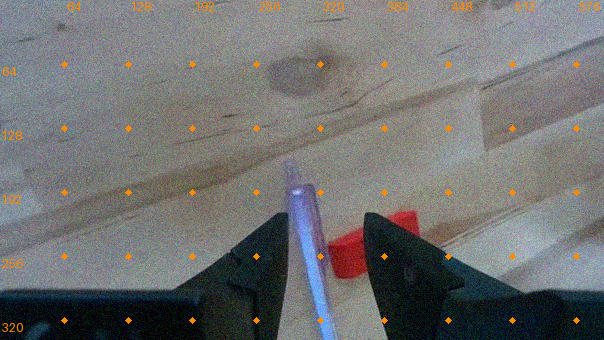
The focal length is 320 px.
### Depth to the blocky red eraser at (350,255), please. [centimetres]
15.4 cm.

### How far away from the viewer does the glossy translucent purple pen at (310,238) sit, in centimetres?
14.5 cm.

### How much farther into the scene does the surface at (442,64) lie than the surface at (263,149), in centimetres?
2.5 cm.

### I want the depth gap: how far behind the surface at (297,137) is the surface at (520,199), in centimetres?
5.9 cm.

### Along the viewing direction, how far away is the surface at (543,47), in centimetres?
18.5 cm.

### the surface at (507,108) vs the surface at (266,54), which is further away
The surface at (507,108).

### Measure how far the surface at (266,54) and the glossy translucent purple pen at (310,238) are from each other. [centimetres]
8.2 cm.

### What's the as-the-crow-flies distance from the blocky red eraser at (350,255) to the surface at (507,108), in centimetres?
12.7 cm.

